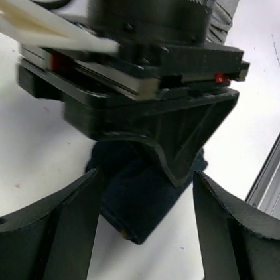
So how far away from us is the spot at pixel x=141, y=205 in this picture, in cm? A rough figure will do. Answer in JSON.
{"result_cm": 18}

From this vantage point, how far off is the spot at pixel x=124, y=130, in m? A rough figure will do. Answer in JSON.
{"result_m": 0.10}

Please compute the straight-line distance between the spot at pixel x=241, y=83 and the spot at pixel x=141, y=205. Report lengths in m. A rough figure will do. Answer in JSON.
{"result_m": 0.20}

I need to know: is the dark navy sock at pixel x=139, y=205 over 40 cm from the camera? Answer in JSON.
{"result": false}

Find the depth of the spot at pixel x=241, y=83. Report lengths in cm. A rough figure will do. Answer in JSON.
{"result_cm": 30}

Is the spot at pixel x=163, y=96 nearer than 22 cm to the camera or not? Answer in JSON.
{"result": true}

